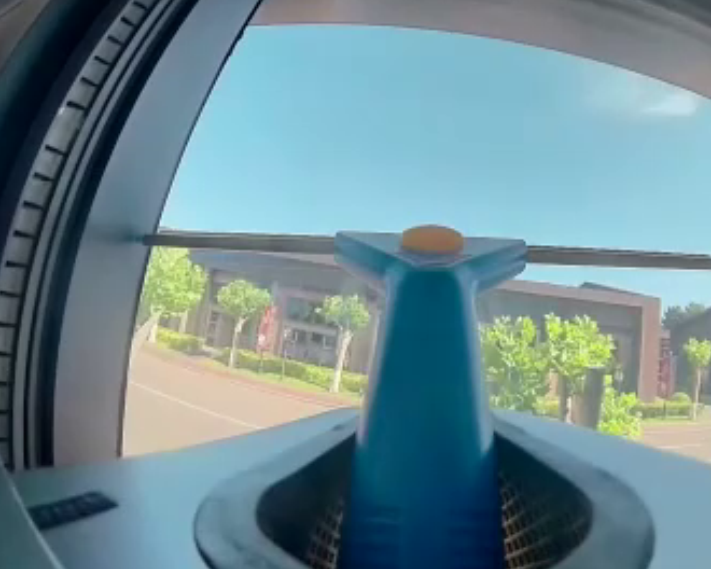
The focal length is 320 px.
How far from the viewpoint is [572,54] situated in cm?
28.5

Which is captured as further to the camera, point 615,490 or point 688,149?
point 688,149

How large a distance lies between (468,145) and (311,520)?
0.361 m

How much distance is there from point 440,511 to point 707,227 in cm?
45.5

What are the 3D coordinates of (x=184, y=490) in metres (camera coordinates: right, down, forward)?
(-0.038, 0.043, 0.063)

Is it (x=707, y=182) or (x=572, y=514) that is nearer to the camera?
(x=572, y=514)

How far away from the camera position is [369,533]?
70 millimetres

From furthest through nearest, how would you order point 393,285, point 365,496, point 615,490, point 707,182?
1. point 707,182
2. point 393,285
3. point 365,496
4. point 615,490

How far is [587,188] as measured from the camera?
0.962 ft

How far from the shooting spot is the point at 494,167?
32.3 cm

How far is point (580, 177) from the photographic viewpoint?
295mm

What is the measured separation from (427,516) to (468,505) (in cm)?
1.0

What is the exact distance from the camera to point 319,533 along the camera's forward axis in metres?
0.079

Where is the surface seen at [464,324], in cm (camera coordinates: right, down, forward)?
(3.2, 1.2, 9.3)

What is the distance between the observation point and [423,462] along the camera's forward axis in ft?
0.241

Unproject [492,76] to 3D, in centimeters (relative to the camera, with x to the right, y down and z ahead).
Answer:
(15.4, -24.8, 31.6)

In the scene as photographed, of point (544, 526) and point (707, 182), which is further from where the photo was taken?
point (707, 182)

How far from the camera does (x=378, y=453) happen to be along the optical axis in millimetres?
77

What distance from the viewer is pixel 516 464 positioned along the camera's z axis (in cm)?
7.3

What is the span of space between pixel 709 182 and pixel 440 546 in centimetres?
49.0

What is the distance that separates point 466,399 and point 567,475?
0.102ft

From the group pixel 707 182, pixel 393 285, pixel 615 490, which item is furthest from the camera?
pixel 707 182
